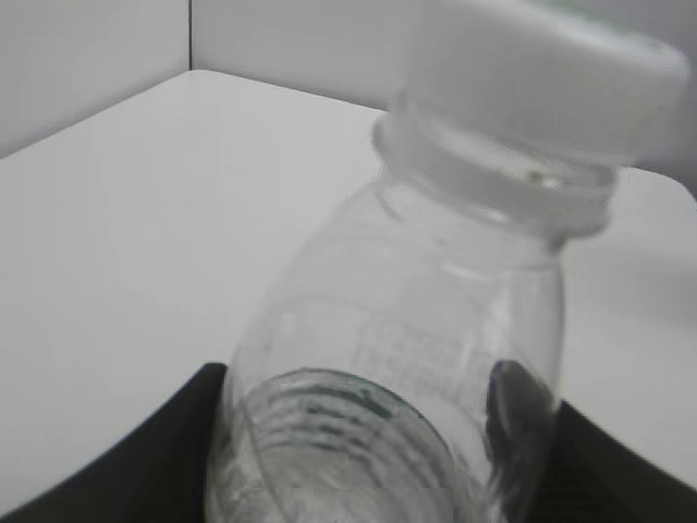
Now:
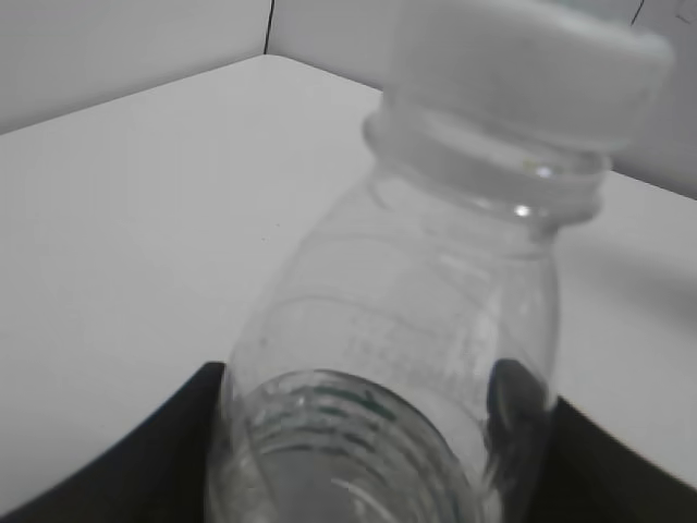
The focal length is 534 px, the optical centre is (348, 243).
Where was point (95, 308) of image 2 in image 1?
[31, 381]
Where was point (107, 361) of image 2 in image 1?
[46, 432]
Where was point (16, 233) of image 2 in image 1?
out of view
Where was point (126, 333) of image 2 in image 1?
[63, 401]
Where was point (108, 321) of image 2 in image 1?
[44, 392]
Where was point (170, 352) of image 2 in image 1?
[106, 413]
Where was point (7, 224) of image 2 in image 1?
out of view
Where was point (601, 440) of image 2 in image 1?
on the gripper
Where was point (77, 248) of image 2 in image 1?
[10, 322]
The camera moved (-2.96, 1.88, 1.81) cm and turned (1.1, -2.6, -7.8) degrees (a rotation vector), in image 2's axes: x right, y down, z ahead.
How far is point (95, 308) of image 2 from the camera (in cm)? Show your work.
Same point in image 1: (31, 381)
Lens distortion: small
Without the rotation = (31, 381) rotated by (-1.1, 2.6, 7.8) degrees = (46, 346)
Disparity in x = 46 − 95 = -49 px
Pixels from centre = 46 − 348 = -302 px
Depth = (focal length × move right − pixels from centre × move ahead) ÷ disparity = (534 × (-2.96) − (-302) × 1.81) ÷ (-49) = (-1580.64 − (-546.62)) ÷ (-49) = -1034.02 ÷ (-49) = 21.1 cm
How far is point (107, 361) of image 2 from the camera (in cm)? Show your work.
Same point in image 1: (46, 432)
Lens distortion: small
Without the rotation = (46, 432) rotated by (-1.1, 2.6, 7.8) degrees = (53, 398)
Disparity in x = 53 − 107 = -54 px
Pixels from centre = 53 − 348 = -295 px
Depth = (focal length × move right − pixels from centre × move ahead) ÷ disparity = (534 × (-2.96) − (-295) × 1.81) ÷ (-54) = (-1580.64 − (-533.95)) ÷ (-54) = -1046.69 ÷ (-54) = 19.4 cm
